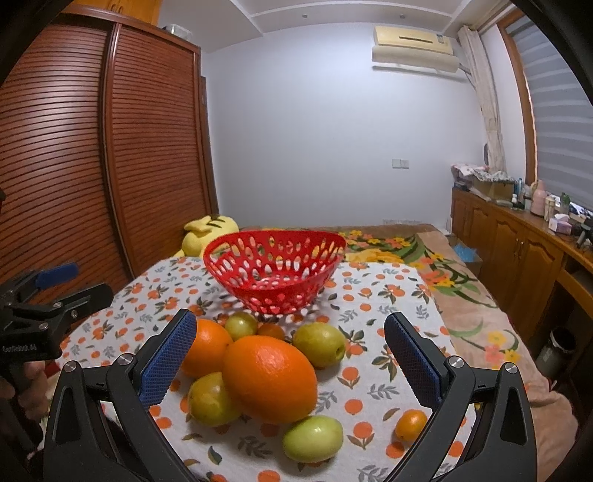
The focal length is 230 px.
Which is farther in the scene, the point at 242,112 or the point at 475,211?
the point at 242,112

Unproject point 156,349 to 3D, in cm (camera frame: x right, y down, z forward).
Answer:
(-5.3, 4.1, 7.3)

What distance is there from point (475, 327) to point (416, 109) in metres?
2.030

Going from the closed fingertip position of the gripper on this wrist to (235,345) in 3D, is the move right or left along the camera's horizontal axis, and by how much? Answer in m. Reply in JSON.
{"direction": "left", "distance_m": 0.049}

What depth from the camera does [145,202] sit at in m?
0.916

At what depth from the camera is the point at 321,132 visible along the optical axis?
1997 millimetres

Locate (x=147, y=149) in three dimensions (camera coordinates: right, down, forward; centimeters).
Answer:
(-69.4, -46.9, 87.9)

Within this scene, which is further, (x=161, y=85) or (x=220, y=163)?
(x=220, y=163)

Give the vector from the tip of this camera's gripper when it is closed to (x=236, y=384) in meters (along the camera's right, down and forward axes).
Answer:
(-0.044, 0.074, 0.025)

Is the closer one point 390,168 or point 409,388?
point 409,388

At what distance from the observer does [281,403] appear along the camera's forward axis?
0.478 ft

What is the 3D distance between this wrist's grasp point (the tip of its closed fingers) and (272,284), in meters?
0.338

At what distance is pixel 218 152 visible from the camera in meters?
2.294

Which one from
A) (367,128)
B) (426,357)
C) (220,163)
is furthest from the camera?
(220,163)

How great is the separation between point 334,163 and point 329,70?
3.210 feet

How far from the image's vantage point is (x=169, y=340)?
0.081 metres

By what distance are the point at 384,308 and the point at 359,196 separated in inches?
77.54

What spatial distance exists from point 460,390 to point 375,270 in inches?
18.10

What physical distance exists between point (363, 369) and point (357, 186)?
2092mm

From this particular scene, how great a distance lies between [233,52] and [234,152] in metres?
1.217

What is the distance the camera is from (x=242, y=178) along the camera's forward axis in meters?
2.361

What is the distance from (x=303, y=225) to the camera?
2.418m

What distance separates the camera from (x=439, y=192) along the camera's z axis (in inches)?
75.72

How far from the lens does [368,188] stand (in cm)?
210.9

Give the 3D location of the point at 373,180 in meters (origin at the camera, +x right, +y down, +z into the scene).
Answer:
(0.810, -0.641, 2.061)

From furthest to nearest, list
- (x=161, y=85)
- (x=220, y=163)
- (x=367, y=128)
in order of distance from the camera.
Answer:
(x=220, y=163) → (x=367, y=128) → (x=161, y=85)

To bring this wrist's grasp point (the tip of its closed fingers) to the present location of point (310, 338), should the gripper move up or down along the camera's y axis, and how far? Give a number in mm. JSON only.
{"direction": "down", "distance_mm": 72}
